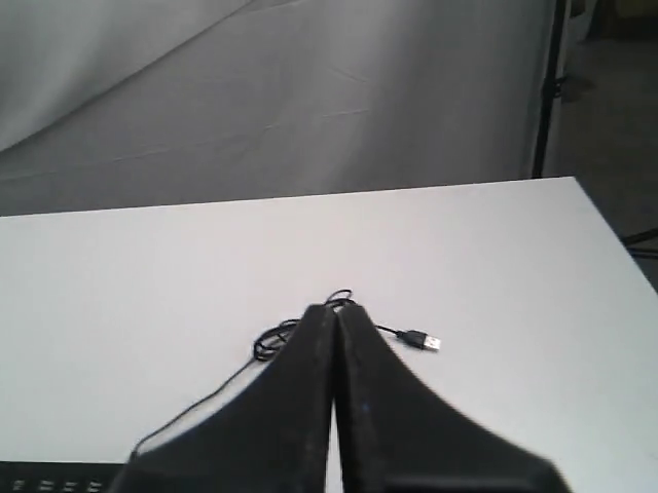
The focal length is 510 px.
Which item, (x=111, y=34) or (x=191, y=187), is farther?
(x=191, y=187)

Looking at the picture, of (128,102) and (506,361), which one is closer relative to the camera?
(506,361)

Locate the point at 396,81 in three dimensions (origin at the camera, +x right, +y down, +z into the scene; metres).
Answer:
(0.134, -0.286, 1.001)

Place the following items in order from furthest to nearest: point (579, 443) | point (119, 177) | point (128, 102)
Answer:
point (119, 177) > point (128, 102) > point (579, 443)

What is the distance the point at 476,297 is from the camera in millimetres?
496

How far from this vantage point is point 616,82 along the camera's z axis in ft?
7.805

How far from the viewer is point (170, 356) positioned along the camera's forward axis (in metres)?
0.472

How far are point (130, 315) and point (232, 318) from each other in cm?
10.9

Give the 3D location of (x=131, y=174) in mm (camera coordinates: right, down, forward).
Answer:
(-423, -112, 1092)

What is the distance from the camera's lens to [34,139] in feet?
3.374

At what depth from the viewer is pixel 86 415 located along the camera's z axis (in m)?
0.431

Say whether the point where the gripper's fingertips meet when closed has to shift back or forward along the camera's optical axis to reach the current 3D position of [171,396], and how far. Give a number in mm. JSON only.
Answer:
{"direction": "forward", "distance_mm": 317}

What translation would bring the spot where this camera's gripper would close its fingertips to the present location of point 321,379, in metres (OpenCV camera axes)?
(-0.003, -0.009, -0.038)

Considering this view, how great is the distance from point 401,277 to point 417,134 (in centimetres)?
60.5

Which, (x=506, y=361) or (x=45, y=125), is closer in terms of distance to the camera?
(x=506, y=361)

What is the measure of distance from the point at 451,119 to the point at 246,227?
1.979 feet

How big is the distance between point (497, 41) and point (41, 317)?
2.904ft

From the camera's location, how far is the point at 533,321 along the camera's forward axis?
466 millimetres

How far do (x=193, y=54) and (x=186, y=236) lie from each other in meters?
0.476

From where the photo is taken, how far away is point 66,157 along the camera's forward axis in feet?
3.474

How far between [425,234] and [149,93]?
67.2cm

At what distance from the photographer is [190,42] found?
3.079 feet

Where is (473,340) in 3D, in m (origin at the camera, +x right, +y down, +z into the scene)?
(0.130, 0.102, 0.455)

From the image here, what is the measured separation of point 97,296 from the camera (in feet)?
1.797

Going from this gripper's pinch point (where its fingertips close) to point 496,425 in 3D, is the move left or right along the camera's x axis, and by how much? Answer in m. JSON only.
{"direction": "right", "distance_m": 0.126}

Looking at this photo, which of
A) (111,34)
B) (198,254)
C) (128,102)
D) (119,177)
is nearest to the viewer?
(198,254)

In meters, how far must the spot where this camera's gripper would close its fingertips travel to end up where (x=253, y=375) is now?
0.348
